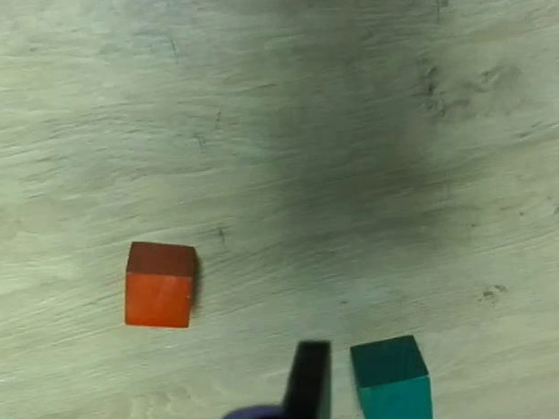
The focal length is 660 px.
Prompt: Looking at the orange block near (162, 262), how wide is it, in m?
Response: about 0.040 meters

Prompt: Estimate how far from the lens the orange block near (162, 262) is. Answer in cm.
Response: about 41.4 centimeters

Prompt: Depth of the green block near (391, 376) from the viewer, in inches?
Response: about 18.5 inches

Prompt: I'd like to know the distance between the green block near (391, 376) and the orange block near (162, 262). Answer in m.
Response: about 0.173 meters

